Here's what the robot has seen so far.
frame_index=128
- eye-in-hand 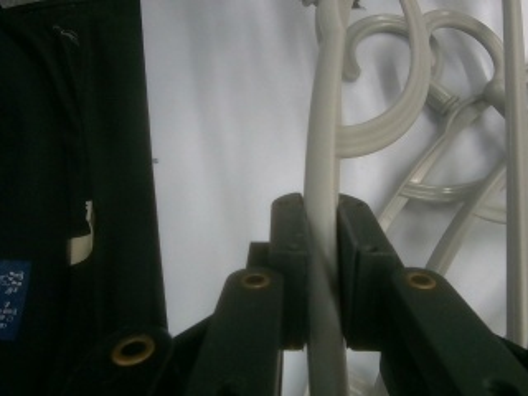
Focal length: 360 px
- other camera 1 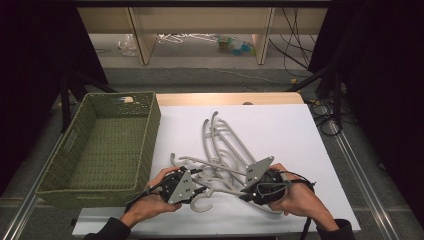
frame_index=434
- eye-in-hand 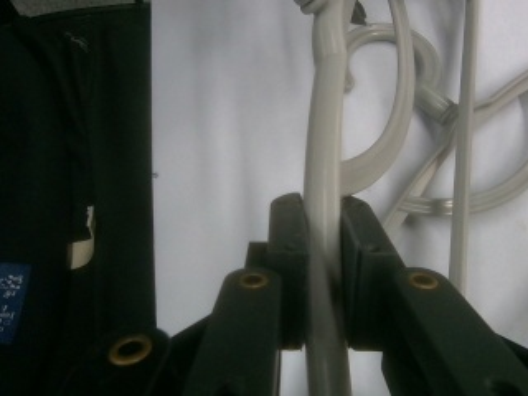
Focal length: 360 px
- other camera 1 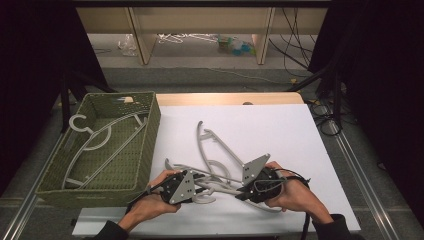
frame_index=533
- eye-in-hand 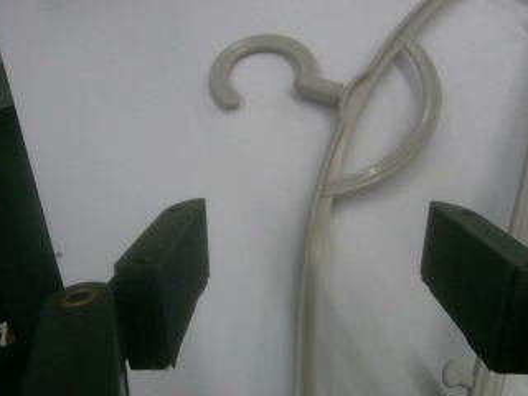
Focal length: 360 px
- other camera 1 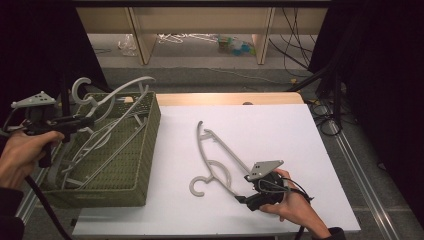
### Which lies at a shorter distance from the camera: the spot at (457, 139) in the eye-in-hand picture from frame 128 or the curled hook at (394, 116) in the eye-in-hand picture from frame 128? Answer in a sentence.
Between the spot at (457, 139) in the eye-in-hand picture from frame 128 and the curled hook at (394, 116) in the eye-in-hand picture from frame 128, the one closer to the camera is the curled hook at (394, 116) in the eye-in-hand picture from frame 128.

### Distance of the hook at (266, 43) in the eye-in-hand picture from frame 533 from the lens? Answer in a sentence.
The depth of the hook at (266, 43) in the eye-in-hand picture from frame 533 is 0.229 m.

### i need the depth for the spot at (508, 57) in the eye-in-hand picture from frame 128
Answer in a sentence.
The distance between the lens and the spot at (508, 57) in the eye-in-hand picture from frame 128 is 0.205 m.

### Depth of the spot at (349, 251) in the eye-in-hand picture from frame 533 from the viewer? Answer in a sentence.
Looking through the camera, the spot at (349, 251) in the eye-in-hand picture from frame 533 is about 0.174 m away.

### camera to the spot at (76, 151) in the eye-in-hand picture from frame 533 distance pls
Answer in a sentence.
Along the camera's viewing axis, the spot at (76, 151) in the eye-in-hand picture from frame 533 is 0.209 m out.

